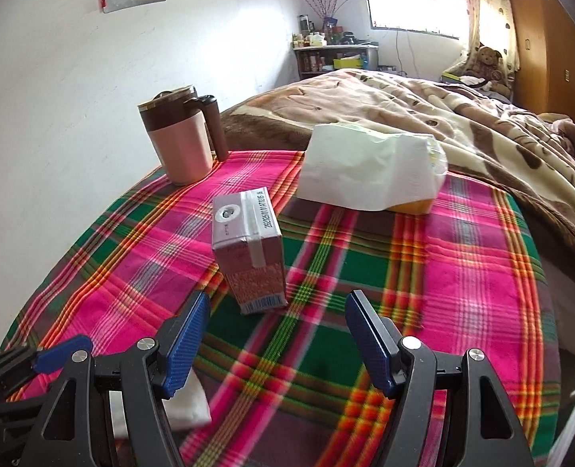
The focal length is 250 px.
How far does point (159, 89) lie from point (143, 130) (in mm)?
246

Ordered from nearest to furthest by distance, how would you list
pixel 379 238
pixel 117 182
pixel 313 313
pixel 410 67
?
pixel 313 313, pixel 379 238, pixel 117 182, pixel 410 67

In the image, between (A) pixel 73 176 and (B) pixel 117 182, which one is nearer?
(A) pixel 73 176

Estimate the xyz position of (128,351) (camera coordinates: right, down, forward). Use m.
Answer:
(-0.054, 0.041, 0.064)

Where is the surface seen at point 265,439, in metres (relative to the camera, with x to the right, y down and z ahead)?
(-0.011, 0.117, 0.103)

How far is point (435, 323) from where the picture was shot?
0.139m

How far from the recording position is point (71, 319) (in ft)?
0.554

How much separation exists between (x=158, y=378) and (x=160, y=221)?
0.244 metres

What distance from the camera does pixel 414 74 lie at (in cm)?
177.5

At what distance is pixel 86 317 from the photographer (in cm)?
17.1

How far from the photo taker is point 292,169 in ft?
1.001

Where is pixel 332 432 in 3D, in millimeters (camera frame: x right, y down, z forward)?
(27, 111, 102)

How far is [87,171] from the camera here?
82.8cm

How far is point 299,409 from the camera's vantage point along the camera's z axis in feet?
0.379

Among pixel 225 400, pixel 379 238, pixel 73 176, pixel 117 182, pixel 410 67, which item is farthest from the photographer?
pixel 410 67

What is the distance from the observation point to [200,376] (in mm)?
136

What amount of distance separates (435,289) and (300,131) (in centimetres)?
42.6

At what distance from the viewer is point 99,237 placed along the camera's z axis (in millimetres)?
262

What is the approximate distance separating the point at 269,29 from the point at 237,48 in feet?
1.512

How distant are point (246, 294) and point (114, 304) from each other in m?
0.144

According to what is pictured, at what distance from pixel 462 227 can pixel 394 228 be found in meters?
0.074

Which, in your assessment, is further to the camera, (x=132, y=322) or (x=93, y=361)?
(x=132, y=322)

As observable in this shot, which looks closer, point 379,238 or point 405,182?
point 405,182
